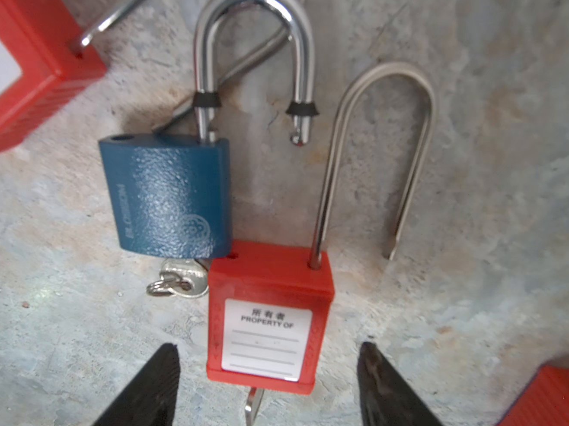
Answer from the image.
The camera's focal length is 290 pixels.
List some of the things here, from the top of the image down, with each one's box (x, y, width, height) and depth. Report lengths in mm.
red padlock: [207, 62, 230, 364], 92 mm
silver key: [147, 259, 64, 40], 110 mm

